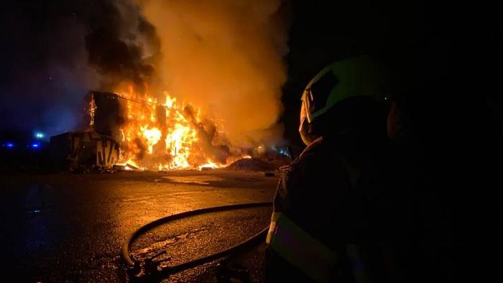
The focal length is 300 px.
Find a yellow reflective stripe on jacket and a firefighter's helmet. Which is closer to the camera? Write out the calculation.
Yellow reflective stripe on jacket: pixel (300, 248), depth ≈ 85.5 cm
Firefighter's helmet: pixel (340, 89), depth ≈ 100.6 cm
Depths: 85.5 < 100.6
Closer: yellow reflective stripe on jacket
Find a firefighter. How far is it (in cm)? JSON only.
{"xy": [336, 211], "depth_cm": 85.2}
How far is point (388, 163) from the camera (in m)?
0.825
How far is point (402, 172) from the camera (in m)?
0.808
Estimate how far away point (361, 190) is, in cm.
83.7
